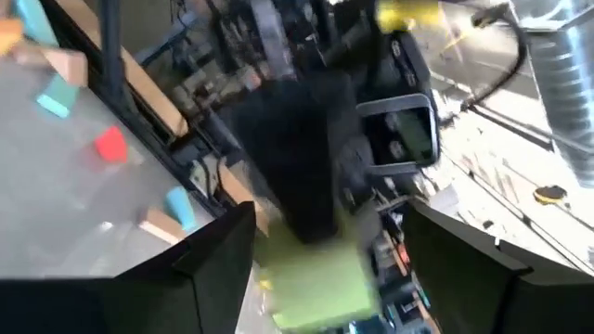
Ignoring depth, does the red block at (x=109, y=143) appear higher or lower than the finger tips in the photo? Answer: higher
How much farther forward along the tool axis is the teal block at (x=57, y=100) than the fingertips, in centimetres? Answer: 27.0
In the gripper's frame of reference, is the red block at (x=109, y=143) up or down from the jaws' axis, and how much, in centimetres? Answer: 5.6 down
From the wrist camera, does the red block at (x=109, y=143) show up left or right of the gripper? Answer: left
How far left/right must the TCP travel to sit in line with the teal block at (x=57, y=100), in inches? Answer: 11.8 to the left
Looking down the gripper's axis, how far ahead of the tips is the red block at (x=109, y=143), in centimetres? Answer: 28.3
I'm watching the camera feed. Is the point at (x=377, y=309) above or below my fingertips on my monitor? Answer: below
